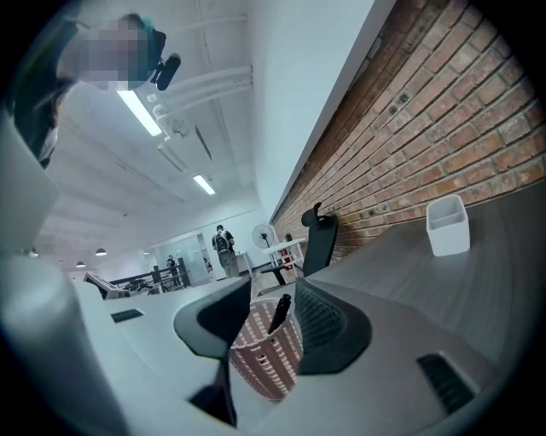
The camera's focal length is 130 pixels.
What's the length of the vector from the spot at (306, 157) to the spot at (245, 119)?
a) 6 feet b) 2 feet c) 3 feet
a
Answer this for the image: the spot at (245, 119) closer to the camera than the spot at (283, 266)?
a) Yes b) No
b
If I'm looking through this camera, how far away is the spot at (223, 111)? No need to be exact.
6 feet
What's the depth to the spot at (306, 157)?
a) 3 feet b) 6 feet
a
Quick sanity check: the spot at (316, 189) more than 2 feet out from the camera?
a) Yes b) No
a
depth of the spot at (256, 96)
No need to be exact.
4 feet
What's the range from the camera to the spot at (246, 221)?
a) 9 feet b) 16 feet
b
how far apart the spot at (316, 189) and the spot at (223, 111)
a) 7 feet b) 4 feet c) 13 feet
a
